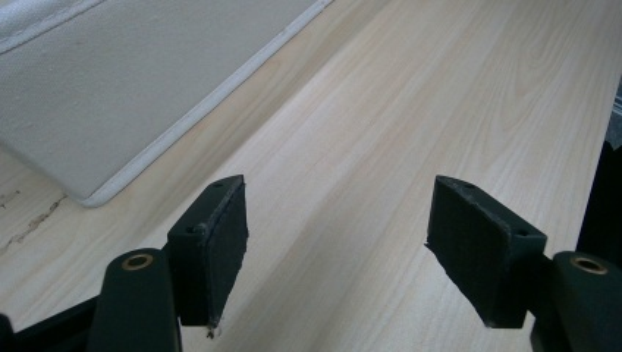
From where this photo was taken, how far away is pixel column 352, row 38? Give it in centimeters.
26.4 cm.

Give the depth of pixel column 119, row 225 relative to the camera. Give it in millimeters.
177 mm.

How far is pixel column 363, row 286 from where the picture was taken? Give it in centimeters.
17.4 cm.

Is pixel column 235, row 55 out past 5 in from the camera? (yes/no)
Yes.

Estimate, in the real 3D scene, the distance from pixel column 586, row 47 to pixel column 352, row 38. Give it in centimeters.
21.7 cm.

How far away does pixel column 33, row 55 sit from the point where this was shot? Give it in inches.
4.4 in.

